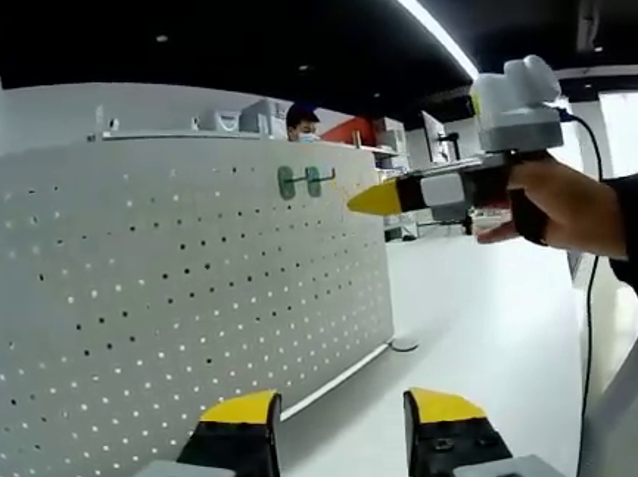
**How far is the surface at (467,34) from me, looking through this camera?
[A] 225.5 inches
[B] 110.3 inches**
B

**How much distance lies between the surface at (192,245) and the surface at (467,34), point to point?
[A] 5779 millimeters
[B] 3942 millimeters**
B

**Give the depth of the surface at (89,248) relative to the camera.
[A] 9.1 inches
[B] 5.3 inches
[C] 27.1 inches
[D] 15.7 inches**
A

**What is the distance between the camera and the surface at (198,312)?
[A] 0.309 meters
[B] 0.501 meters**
A

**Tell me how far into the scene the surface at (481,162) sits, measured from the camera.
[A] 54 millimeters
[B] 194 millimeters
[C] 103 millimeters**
B

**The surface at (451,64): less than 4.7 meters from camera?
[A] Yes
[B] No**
A

